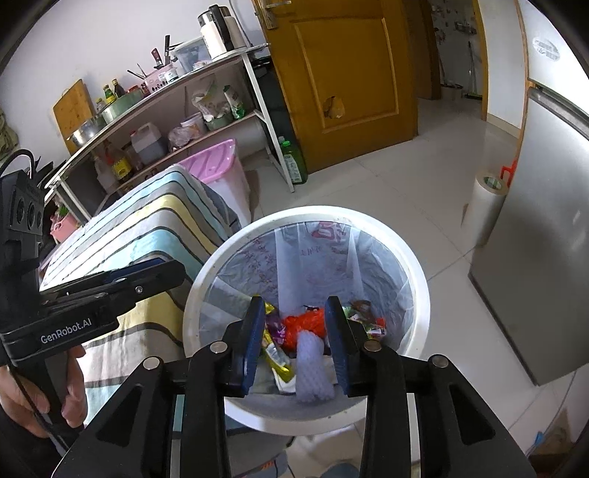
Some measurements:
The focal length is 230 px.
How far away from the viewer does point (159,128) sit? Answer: roughly 1.021 m
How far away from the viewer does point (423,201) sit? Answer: roughly 0.881 m
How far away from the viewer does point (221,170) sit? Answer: roughly 0.794 m
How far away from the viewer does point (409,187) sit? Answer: roughly 0.961 m
